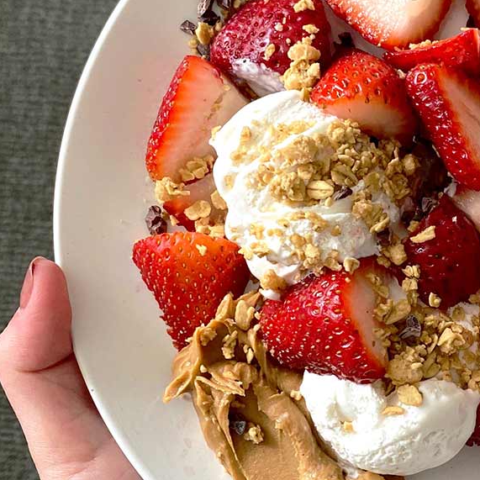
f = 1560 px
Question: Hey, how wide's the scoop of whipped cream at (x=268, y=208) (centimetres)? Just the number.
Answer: 5.1

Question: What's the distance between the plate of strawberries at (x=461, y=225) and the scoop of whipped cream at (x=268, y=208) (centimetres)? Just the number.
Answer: 5.6

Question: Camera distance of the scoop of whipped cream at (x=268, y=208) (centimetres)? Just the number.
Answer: 45.2

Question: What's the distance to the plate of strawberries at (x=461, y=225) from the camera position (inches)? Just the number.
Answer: 18.1

